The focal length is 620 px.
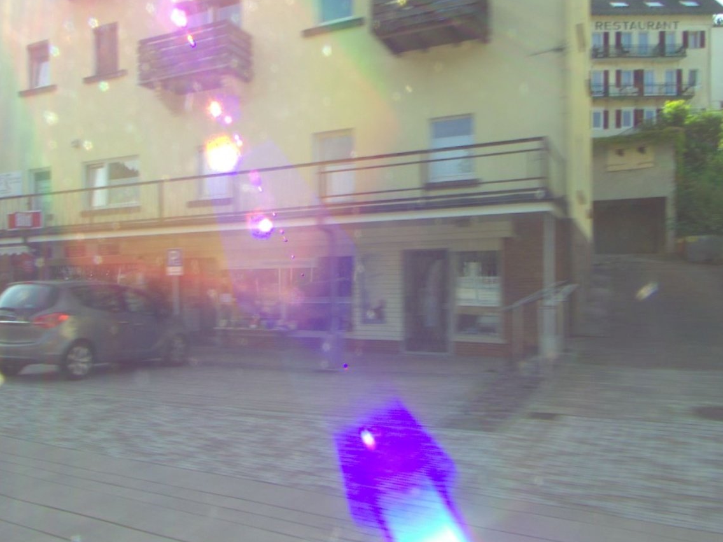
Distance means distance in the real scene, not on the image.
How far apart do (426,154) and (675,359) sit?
623 cm

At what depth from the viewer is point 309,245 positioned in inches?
558

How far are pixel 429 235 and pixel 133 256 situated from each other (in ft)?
27.8

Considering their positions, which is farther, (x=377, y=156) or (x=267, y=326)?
(x=267, y=326)

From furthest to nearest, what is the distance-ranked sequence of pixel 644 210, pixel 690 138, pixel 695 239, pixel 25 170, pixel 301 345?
pixel 690 138 → pixel 644 210 → pixel 695 239 → pixel 25 170 → pixel 301 345

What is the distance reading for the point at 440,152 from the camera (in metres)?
11.2

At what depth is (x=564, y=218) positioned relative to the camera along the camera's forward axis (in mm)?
12445

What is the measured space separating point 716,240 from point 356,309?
16452mm

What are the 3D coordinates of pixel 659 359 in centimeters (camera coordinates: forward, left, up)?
(1023, -463, -135)

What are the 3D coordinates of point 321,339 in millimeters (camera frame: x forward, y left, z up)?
(14707, 972, -1563)

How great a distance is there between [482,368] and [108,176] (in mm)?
11831

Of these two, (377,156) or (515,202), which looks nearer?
(515,202)

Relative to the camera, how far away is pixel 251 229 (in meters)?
12.6

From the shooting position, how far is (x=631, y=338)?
1233 centimetres

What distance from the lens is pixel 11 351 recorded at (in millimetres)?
9197

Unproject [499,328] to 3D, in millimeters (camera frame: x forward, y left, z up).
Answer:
(13145, -2815, -1142)

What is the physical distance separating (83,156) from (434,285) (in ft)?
35.6

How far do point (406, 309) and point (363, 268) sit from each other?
4.29ft

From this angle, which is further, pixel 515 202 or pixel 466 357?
pixel 466 357

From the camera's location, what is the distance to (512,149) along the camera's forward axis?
13107mm

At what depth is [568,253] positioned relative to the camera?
1259 centimetres

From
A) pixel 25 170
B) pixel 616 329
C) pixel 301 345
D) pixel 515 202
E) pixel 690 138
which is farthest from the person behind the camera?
pixel 690 138

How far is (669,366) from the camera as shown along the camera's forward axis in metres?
9.71
